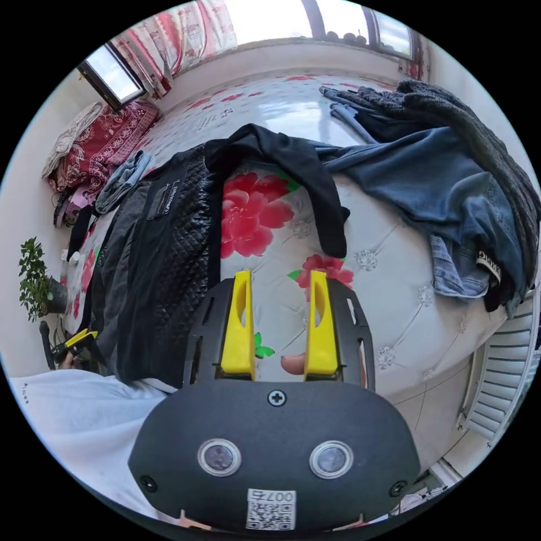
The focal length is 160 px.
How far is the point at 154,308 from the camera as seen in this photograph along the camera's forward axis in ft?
0.792

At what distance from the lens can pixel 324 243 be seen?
21.0 cm

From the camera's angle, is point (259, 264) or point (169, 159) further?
point (169, 159)

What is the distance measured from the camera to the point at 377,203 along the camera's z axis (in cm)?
22.9

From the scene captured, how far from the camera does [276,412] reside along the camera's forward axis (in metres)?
0.040

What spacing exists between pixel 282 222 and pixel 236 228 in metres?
0.082

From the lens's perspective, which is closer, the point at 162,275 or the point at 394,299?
the point at 394,299

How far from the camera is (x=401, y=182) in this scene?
19.2cm

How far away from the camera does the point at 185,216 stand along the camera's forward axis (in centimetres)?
27.6

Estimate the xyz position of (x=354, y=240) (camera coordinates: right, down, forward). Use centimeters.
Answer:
(12.8, -5.6, 22.2)

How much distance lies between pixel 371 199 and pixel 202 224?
309mm

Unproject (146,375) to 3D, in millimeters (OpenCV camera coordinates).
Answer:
(-252, 198, 222)

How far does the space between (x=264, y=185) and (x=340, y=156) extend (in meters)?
0.159

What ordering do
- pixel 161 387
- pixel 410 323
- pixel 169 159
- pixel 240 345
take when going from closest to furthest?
pixel 240 345, pixel 410 323, pixel 161 387, pixel 169 159

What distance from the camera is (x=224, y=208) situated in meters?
0.286

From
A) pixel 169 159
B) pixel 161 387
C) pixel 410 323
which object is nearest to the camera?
pixel 410 323

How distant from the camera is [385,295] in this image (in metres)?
0.193

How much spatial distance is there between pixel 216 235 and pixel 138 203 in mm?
357

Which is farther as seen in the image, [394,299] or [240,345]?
[394,299]

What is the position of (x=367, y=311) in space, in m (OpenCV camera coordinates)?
(0.133, 0.048, 0.193)

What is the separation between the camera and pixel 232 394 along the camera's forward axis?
4.5 cm

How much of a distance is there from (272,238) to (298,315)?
0.125 metres

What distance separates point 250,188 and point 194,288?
0.712ft
